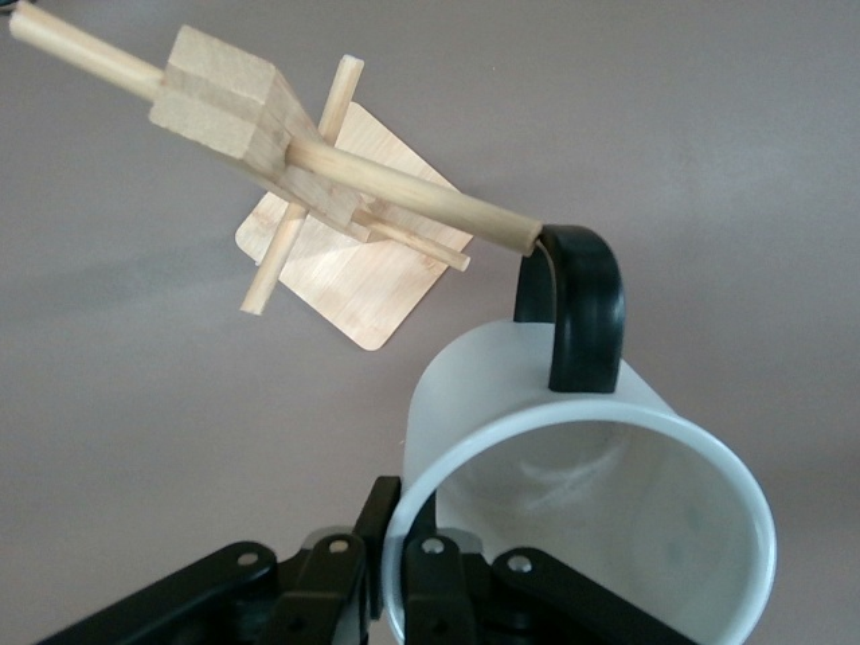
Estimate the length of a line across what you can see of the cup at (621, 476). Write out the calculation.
Real size ≈ 8.4 cm
Edges: (404, 476), (753, 477)
Apparent size = √((753 − 404)² + (477 − 476)²) = 349 px
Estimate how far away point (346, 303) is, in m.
0.46
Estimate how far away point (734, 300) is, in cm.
49.0
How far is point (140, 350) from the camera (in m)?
0.47
